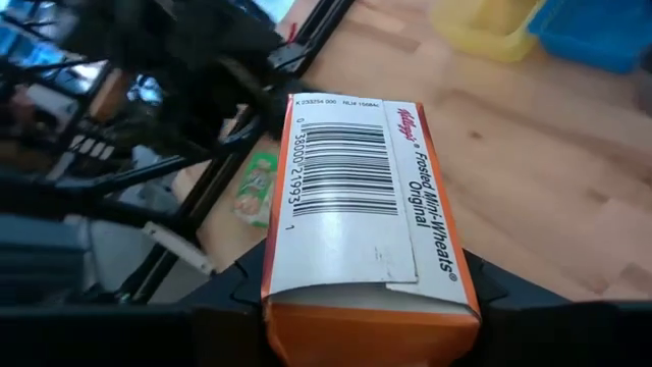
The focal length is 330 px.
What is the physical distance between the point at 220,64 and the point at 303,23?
1.572 ft

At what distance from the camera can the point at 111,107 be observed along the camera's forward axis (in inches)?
55.53

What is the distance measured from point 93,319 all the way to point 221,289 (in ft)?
0.096

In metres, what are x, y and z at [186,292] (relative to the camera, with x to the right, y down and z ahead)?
(-0.281, 0.224, 0.674)

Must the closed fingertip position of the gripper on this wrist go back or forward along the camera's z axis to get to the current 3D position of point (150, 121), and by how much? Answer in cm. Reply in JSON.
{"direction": "forward", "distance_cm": 16.1}

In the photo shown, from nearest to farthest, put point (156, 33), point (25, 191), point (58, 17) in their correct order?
point (156, 33) → point (58, 17) → point (25, 191)

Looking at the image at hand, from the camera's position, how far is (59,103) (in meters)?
1.485

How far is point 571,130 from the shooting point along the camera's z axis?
14.42 inches

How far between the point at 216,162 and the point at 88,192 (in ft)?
0.801

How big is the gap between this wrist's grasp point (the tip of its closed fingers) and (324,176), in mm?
35

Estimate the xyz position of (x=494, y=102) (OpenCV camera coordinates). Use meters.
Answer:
(0.218, -0.102, 0.426)

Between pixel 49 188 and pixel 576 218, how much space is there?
681 mm

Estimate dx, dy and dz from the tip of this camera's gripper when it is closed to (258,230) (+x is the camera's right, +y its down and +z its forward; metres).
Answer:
(-0.132, 0.070, 0.495)

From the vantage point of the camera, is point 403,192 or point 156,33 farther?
point 156,33

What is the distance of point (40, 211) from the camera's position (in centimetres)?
48.3

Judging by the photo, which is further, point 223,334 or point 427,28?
point 427,28

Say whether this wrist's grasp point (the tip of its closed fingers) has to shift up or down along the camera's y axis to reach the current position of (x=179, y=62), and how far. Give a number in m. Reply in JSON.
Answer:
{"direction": "up", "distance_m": 0.108}

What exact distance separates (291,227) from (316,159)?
0.068ft

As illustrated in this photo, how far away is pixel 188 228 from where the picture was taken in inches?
27.92

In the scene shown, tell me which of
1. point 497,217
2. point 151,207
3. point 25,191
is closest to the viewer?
point 497,217

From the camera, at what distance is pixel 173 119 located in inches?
10.88

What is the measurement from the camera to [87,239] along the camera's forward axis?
3.021 meters

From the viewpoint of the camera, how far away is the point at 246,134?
672 mm

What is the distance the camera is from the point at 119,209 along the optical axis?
57.7cm

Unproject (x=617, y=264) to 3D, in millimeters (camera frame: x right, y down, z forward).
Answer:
(276, 78, 311)

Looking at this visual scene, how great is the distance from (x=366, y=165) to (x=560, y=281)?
0.351 metres

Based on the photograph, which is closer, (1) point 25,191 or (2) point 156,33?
(2) point 156,33
